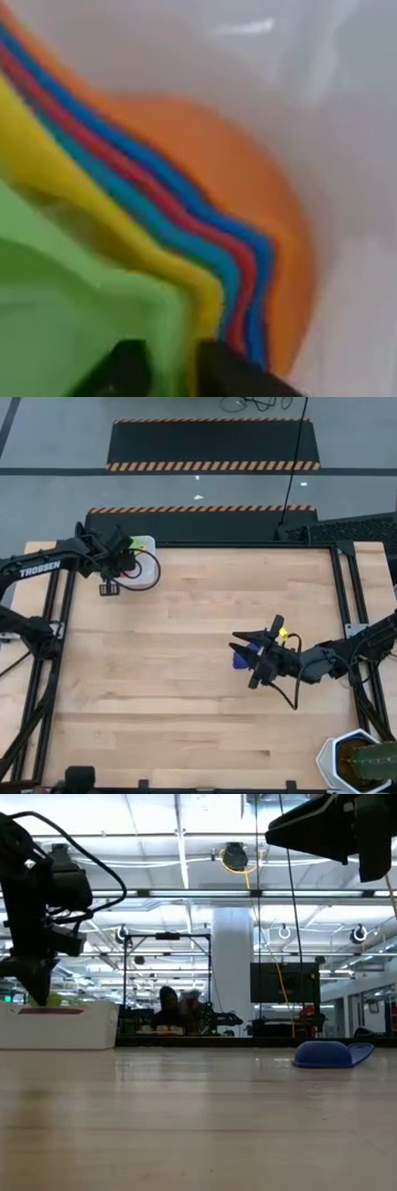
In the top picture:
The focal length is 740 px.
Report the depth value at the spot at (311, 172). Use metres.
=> ~0.167 m
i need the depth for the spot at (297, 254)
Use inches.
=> ~6.5 in
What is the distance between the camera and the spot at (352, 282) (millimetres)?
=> ~169 mm
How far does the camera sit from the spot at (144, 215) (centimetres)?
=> ~11.2 cm
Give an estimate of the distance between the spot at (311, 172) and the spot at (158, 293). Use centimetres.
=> ~7.1 cm
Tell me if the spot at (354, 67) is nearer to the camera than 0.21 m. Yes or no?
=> yes
